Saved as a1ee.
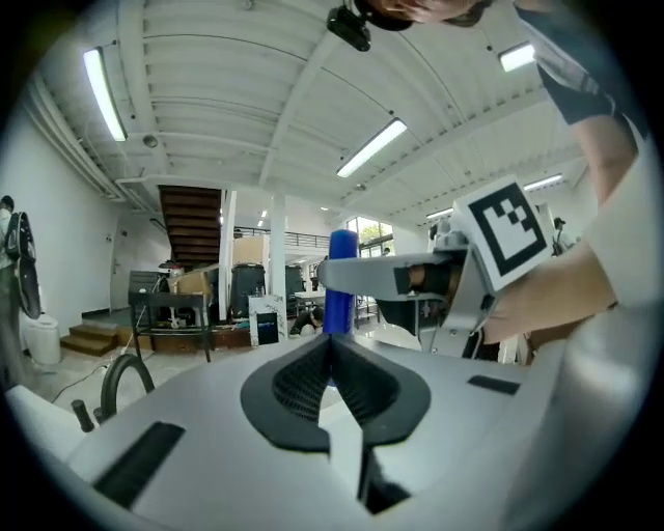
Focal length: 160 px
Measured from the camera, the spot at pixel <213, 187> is 218 centimeters away.
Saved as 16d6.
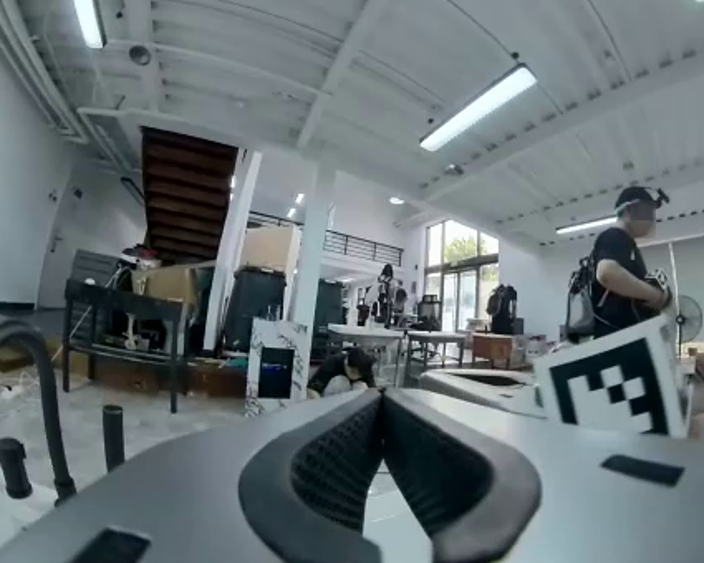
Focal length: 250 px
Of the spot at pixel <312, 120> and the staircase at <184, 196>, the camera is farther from the staircase at <184, 196>.
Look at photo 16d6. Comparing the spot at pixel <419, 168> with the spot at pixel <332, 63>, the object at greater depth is the spot at pixel <419, 168>.
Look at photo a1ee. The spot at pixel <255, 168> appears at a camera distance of 226 centimeters.
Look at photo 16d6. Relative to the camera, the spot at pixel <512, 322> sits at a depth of 434 centimeters.
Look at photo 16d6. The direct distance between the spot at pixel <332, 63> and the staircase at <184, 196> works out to 261 centimeters.
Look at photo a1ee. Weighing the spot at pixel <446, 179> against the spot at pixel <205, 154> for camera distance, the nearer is the spot at pixel <205, 154>.
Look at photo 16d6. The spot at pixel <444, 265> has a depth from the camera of 538 centimeters.
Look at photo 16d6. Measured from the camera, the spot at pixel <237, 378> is 223 centimeters away.
